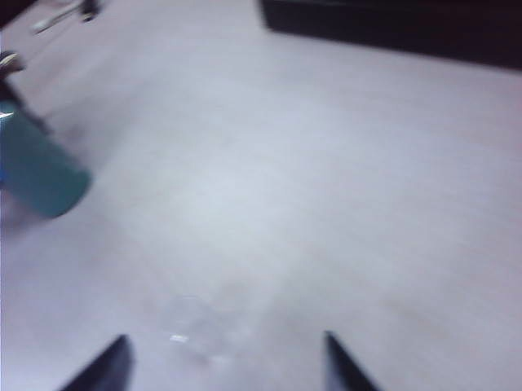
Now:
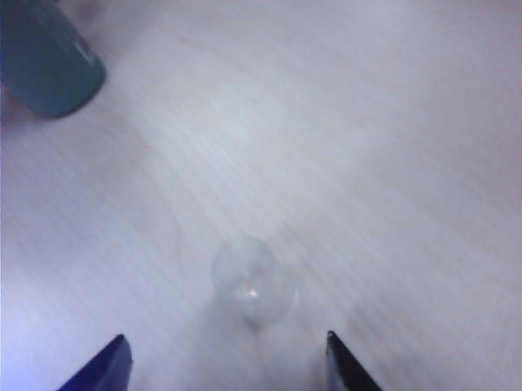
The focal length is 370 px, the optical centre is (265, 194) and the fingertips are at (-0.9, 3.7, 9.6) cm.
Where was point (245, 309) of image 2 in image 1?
[194, 349]
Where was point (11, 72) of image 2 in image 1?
[17, 190]
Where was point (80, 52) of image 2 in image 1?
[69, 170]
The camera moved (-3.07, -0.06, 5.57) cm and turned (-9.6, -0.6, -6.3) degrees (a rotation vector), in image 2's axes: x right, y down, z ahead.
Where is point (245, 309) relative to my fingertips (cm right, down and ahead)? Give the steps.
Match in image 1: (194, 349)
Lens distortion: small
Corrected for the turn = (194, 349) rotated by (9.6, 0.6, 6.3) degrees = (189, 272)
Parallax in x = 189 - 245 = -56 px
Pixels from centre = 189 - 265 = -76 px
Depth = (focal length * move right - pixels from centre * move ahead) / parallax = (370 * (-3.07) - (-76) * 5.57) / (-56) = (-1135.9 - (-423.32)) / (-56) = -712.58 / (-56) = 12.7 cm
Right of the camera = (x - centre x) * depth / focal length = (245 - 265) * 12.7 / 370 = -0.7 cm
Down from the camera = (y - centre y) * depth / focal length = (309 - 194) * 12.7 / 370 = 3.9 cm
From the fingertips = (right, down, depth) - fingertips = (-0.7, 3.9, 12.7) - (-0.9, 3.7, 9.6) = (0.2, 0.2, 3.1) cm
Between the fingers? no
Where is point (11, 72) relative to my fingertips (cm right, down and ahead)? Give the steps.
Match in image 1: (17, 190)
Lens distortion: small
Corrected for the turn = (17, 190) rotated by (9.6, 0.6, 6.3) degrees = (23, 100)
Parallax in y = 100 - 72 = 28 px
Pixels from centre = 100 - 194 = -94 px
Depth = (focal length * move down - pixels from centre * move ahead) / parallax = (370 * (-0.06) - (-94) * 5.57) / 28 = (-22.2 - (-523.58)) / 28 = 501.38 / 28 = 17.9 cm
Right of the camera = (x - centre x) * depth / focal length = (11 - 265) * 17.9 / 370 = -12.3 cm
Down from the camera = (y - centre y) * depth / focal length = (72 - 194) * 17.9 / 370 = -5.9 cm
From the fingertips = (right, down, depth) - fingertips = (-12.3, -5.9, 17.9) - (-0.9, 3.7, 9.6) = (-11.4, -9.6, 8.3) cm
Between the fingers? no
